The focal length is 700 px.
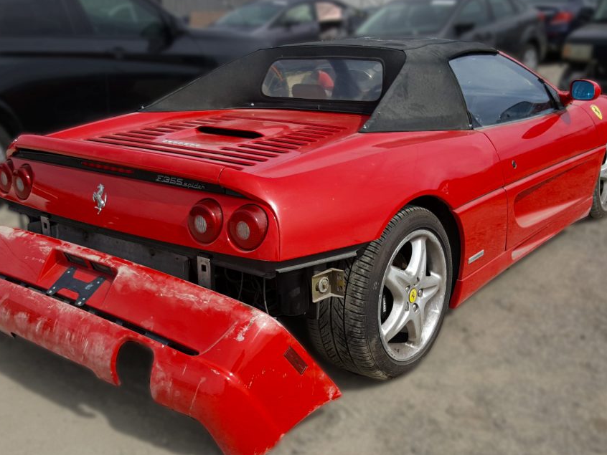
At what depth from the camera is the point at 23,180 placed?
299cm

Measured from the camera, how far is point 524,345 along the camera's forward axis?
3166 millimetres

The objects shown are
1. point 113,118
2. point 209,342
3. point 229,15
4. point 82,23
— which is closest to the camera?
point 209,342

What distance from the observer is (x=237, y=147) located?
278 centimetres

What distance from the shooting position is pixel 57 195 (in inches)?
112

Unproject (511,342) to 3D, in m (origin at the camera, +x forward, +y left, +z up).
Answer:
(3.19, -0.95, -0.53)

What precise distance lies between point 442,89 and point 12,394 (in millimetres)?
2280

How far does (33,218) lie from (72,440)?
1131mm

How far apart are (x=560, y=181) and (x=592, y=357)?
44.3 inches

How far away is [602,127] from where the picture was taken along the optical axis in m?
4.27

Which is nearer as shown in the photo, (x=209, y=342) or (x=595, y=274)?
(x=209, y=342)

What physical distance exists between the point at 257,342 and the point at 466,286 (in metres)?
1.27

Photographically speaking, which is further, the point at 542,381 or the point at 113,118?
the point at 113,118

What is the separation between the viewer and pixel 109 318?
2492 millimetres

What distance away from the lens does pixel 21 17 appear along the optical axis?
5.29 meters

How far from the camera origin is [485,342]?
321 cm

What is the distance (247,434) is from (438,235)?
118 centimetres

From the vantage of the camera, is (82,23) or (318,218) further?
(82,23)

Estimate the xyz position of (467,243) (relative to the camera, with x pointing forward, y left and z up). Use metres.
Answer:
(3.06, -0.72, -0.07)

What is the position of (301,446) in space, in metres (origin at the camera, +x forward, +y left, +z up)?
(2.48, 0.01, -0.78)

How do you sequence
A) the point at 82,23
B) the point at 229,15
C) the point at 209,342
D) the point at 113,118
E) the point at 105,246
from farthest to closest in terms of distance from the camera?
1. the point at 229,15
2. the point at 82,23
3. the point at 113,118
4. the point at 105,246
5. the point at 209,342

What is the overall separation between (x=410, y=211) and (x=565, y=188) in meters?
1.55

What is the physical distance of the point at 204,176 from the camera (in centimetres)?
238
